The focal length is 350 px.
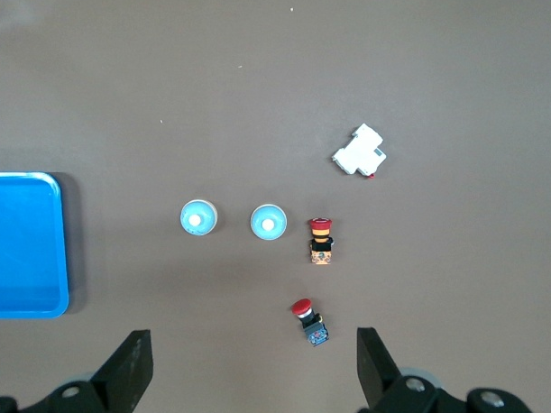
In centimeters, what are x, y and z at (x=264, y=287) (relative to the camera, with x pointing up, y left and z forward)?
(-14.8, 2.0, 64.1)

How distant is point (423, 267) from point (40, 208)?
706mm

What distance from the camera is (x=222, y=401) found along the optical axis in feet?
2.196

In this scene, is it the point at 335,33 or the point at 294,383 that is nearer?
the point at 335,33

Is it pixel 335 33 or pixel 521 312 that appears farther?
pixel 521 312

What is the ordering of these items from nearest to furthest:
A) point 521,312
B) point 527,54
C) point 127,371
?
point 127,371 < point 527,54 < point 521,312

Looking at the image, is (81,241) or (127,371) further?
(81,241)

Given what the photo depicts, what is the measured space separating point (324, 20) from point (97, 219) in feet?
1.743

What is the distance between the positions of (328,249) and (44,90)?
0.572 metres

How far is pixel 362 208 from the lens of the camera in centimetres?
62.0

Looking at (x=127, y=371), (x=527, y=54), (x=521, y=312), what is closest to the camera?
(x=127, y=371)

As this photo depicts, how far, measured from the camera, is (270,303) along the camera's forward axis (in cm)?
64.4

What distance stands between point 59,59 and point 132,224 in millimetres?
313

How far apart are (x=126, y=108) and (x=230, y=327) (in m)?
0.438

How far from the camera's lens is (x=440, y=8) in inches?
22.78

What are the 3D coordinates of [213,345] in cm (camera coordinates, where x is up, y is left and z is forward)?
(-26.4, 11.8, 65.7)

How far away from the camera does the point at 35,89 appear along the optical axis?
0.612 metres

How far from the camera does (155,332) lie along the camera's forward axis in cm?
65.7

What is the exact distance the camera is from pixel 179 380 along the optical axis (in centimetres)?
66.7

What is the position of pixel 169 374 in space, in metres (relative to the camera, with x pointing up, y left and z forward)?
(-0.324, 0.205, 0.666)

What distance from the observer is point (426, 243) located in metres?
0.623

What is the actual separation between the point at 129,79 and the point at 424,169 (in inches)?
21.18

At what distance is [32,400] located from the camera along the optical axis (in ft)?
2.235
